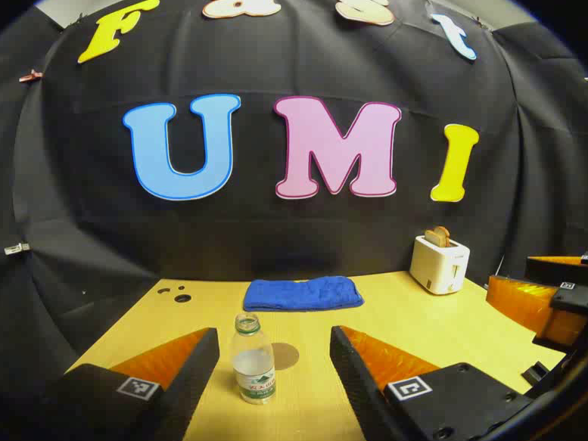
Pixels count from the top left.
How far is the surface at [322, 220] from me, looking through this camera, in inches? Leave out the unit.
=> 26.1
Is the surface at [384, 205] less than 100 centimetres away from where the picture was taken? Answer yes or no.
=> Yes.
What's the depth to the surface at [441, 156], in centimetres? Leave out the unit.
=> 62.1
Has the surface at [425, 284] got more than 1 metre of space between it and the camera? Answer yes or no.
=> No.
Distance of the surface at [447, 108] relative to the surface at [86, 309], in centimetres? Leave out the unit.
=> 140.8
